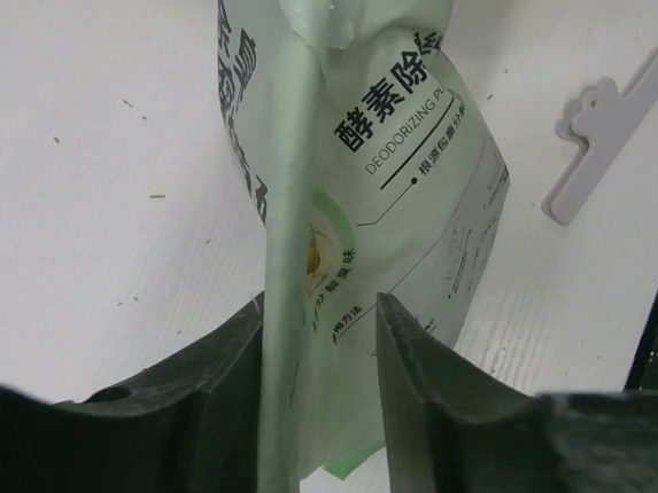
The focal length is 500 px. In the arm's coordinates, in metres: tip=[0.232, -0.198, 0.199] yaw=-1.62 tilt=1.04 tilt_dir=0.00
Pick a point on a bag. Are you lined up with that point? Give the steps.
Bag: at (365, 153)
Going straight down, the gripper lands at: (330, 299)
Error right in the image ≈ 0.011 m
Error up in the image ≈ 0.049 m
Image right, in the arm's axes = (cos(yaw), sin(yaw)) = (cos(-1.62), sin(-1.62)) = (-0.049, -0.999)
Image up, in the arm's axes = (-sin(yaw), cos(yaw)) = (0.999, -0.049)
Move = error right * image right + error up * image up = 0.011 * (-0.049, -0.999) + 0.049 * (0.999, -0.049) = (0.048, -0.013) m
New position = tip + move = (0.232, -0.198) + (0.048, -0.013) = (0.280, -0.211) m
Distance to move = sqrt(0.048^2 + (-0.013)^2) = 0.050 m
Lined up (within 0.02 m)? 0.050 >= 0.02, so no
